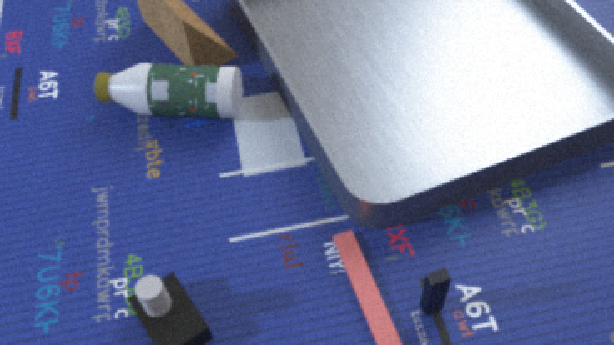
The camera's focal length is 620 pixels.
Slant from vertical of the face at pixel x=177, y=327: 90 degrees
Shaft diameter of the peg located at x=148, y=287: 0.8 in
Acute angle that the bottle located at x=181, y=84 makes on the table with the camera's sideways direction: 6 degrees
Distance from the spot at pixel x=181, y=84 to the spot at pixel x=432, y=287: 12.4 in
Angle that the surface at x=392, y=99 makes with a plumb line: 90 degrees
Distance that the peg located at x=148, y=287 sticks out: 1.2 in
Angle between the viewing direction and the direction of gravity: 38 degrees
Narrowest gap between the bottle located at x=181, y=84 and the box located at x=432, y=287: 10.2 in
